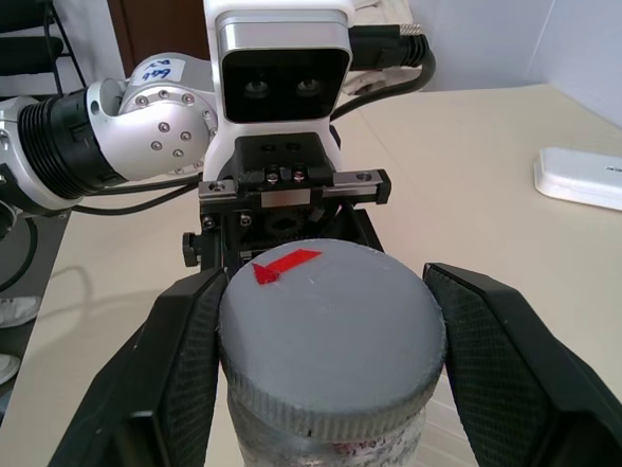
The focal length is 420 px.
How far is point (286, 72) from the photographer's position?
0.134 meters

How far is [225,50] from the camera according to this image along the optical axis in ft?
0.396

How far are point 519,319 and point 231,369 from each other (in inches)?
2.09

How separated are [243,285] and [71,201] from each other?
0.675 feet

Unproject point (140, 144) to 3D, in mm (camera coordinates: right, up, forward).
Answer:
(-93, 49, 224)

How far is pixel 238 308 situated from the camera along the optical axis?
8.9 centimetres

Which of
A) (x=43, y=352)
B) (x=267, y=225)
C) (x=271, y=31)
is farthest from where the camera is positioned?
(x=43, y=352)

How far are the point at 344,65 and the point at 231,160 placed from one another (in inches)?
2.41

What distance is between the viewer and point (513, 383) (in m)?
0.065

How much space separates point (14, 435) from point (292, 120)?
280 millimetres

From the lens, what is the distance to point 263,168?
0.503 feet

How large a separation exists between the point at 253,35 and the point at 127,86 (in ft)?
0.461

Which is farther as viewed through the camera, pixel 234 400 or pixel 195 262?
pixel 195 262

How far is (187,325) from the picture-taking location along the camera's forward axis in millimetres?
70

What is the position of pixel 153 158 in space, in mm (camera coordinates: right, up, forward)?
(-88, 42, 232)

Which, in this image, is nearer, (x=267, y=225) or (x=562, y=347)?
(x=562, y=347)

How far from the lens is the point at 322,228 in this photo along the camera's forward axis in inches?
6.98

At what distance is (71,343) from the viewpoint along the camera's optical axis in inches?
12.66

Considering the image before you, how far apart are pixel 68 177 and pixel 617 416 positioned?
256mm

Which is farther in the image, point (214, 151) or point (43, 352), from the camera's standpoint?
point (43, 352)

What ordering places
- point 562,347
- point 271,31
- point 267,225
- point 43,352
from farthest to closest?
1. point 43,352
2. point 267,225
3. point 271,31
4. point 562,347

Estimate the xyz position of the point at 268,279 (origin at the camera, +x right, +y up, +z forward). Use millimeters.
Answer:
(-10, -11, 97)

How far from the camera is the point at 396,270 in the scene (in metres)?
0.102
